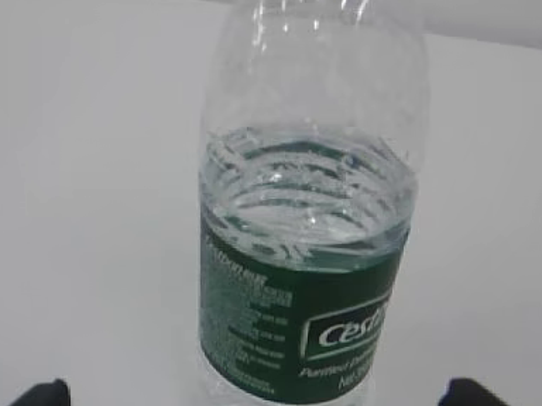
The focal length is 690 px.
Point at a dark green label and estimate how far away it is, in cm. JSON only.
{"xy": [290, 334], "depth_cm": 19.2}
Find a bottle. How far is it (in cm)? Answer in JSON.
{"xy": [299, 264], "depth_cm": 17.7}
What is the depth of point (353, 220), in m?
0.175
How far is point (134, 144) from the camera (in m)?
0.364
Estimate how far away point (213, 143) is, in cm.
17.7
